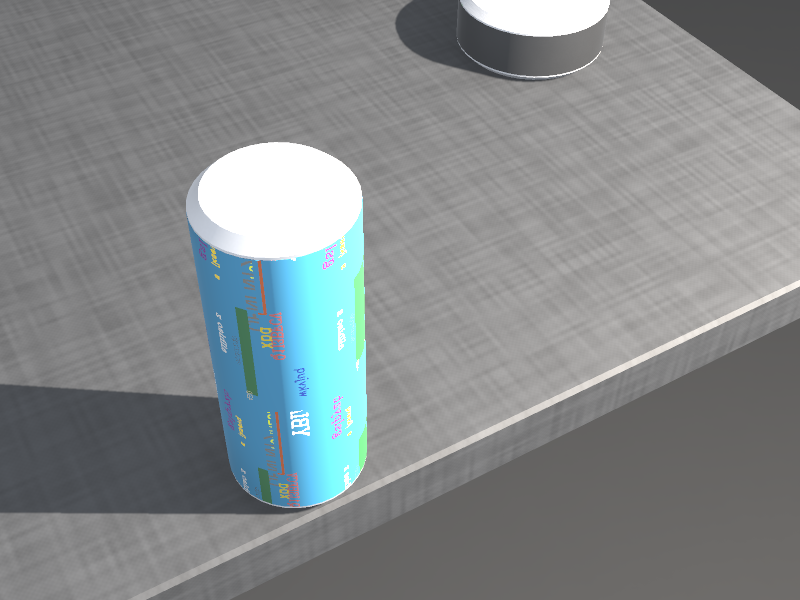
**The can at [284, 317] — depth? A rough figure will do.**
approximately 13 in

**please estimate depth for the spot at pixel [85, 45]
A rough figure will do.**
approximately 24 in

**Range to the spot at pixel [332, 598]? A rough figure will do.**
approximately 54 in

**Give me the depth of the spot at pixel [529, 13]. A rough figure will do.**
approximately 23 in

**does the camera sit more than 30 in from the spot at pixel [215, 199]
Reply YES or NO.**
NO

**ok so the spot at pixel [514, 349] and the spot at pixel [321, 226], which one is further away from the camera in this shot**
the spot at pixel [514, 349]

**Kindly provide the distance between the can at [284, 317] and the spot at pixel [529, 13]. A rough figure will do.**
approximately 13 in

